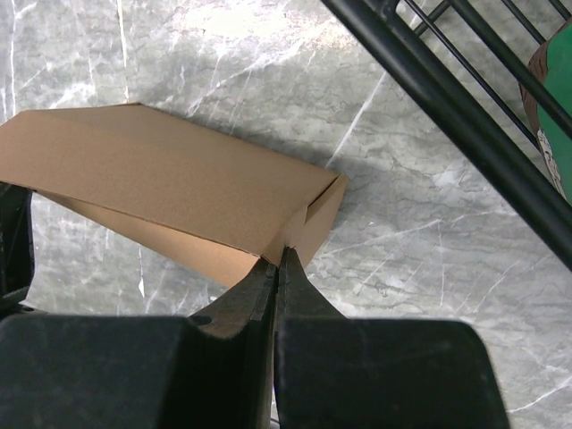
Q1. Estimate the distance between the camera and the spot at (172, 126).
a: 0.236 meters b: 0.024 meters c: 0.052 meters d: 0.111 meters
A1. a

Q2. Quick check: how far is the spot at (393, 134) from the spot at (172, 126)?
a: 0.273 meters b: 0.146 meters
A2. b

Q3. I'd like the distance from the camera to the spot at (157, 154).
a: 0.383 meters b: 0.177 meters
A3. b

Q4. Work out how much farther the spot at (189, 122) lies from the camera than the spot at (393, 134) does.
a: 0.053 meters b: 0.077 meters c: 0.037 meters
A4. c

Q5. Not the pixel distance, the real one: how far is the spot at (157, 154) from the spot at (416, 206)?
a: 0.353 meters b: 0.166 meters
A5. b

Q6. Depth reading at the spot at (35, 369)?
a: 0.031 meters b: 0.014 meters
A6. a

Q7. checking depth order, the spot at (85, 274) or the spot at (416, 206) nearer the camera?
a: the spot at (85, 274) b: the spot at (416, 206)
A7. b

